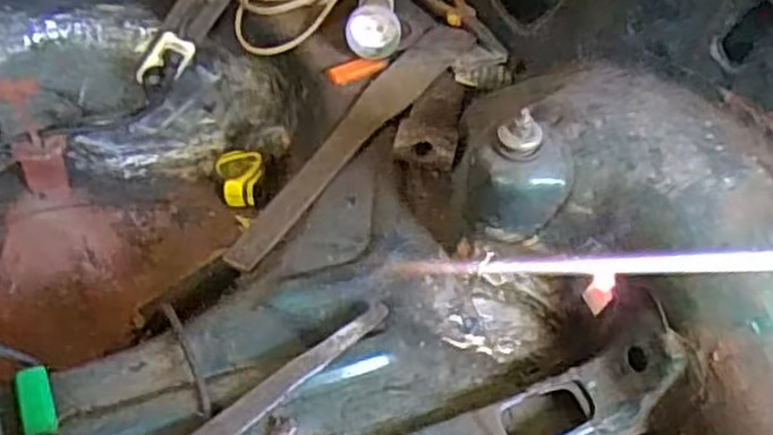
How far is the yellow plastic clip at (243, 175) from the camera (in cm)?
93.4
